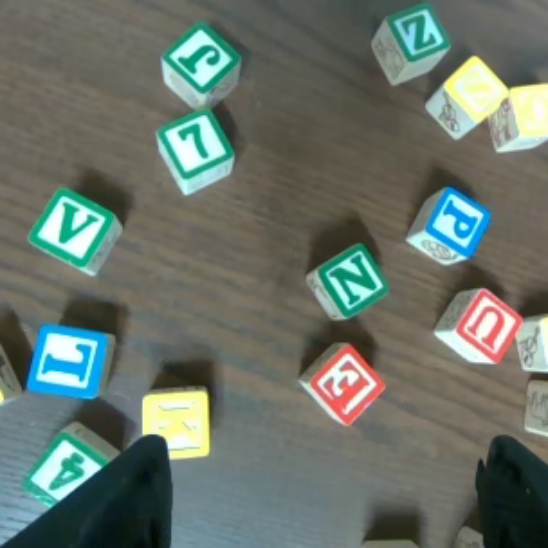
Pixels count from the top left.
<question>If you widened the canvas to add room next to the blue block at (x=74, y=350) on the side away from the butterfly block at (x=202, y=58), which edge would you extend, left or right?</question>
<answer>left</answer>
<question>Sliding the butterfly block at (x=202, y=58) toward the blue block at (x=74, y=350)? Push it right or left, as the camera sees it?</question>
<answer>left</answer>
